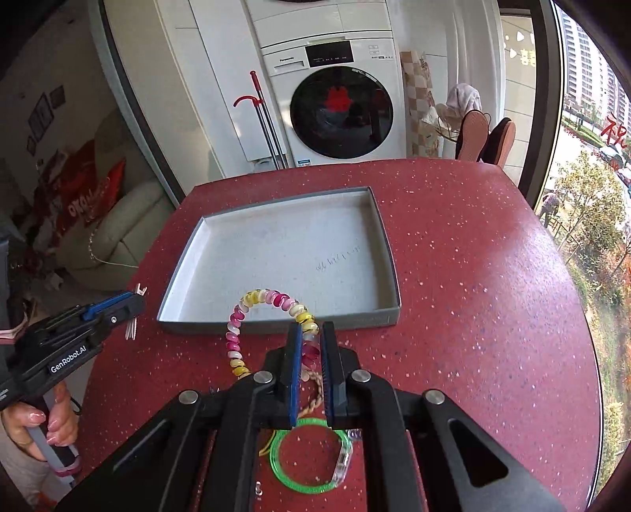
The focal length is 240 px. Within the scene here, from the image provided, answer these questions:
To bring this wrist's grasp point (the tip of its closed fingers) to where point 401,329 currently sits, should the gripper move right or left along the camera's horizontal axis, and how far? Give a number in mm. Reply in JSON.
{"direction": "right", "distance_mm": 96}

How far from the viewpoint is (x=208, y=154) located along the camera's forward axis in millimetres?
911

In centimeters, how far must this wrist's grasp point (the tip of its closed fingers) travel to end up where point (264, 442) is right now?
14.9

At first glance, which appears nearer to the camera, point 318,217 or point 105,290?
point 318,217

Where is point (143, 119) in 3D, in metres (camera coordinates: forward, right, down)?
(0.740, -0.739, -0.670)

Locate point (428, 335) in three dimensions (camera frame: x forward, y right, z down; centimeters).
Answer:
(22.3, 12.4, 6.9)

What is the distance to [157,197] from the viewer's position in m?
1.031

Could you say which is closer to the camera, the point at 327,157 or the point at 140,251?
the point at 140,251

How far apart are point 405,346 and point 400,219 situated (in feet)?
0.639

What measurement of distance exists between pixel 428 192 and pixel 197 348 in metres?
0.428

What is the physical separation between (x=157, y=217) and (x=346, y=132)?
41.39 inches

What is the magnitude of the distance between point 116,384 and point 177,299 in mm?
181

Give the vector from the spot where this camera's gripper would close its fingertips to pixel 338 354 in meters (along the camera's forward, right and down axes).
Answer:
(-0.041, 0.010, -0.004)

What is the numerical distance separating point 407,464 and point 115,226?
1.165 meters

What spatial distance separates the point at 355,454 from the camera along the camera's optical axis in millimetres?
167

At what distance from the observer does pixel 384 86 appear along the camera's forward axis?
83.2 cm

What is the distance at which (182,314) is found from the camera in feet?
1.015

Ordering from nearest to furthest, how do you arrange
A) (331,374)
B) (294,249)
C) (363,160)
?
(331,374)
(294,249)
(363,160)

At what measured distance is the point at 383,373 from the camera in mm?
211

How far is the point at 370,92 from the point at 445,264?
1.003m

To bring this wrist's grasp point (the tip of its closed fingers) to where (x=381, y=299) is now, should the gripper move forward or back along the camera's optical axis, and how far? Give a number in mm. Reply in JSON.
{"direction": "forward", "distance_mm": 128}

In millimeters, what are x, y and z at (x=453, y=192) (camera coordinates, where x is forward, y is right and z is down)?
(353, 251, -134)

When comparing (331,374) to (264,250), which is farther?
(264,250)

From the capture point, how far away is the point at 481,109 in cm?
61.3

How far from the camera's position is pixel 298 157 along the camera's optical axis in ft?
3.957

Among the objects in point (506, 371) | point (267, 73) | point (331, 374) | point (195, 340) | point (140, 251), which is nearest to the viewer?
point (331, 374)

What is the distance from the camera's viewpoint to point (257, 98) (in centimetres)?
79.1
